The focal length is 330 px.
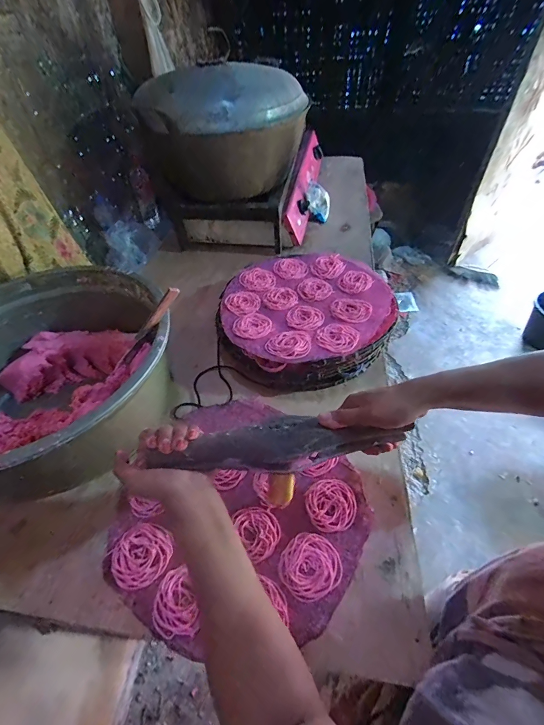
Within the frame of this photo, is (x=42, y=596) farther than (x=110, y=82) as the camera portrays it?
No

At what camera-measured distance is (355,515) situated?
461 millimetres

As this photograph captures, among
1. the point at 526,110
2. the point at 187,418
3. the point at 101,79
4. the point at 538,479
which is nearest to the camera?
the point at 187,418

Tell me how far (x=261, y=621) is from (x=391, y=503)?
0.242m

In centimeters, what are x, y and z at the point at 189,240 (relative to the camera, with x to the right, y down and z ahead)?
(-25.2, -37.5, 100.9)

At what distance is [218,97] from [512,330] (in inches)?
82.59

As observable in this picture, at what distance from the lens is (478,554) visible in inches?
48.90

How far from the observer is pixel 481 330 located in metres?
2.077

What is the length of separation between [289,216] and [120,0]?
2.903ft

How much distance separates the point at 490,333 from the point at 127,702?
241.9 cm

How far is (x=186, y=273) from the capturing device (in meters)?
0.962

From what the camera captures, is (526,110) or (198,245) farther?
(526,110)

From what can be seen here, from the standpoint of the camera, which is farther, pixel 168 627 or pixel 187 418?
pixel 187 418

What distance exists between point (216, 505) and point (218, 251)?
82.4 centimetres

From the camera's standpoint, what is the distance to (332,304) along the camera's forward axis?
2.243 ft

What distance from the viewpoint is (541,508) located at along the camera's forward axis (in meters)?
1.338

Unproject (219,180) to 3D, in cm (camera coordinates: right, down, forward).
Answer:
(-13.8, -48.1, 86.6)

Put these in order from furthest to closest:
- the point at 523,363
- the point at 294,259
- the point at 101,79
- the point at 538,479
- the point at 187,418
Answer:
1. the point at 538,479
2. the point at 101,79
3. the point at 294,259
4. the point at 187,418
5. the point at 523,363

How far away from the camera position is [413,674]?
356mm

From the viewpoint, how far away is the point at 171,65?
1.123m

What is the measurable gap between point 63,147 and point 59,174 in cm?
8.5

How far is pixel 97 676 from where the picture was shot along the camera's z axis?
1004 millimetres

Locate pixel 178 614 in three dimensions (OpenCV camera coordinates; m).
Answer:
(-0.111, 0.301, 0.393)
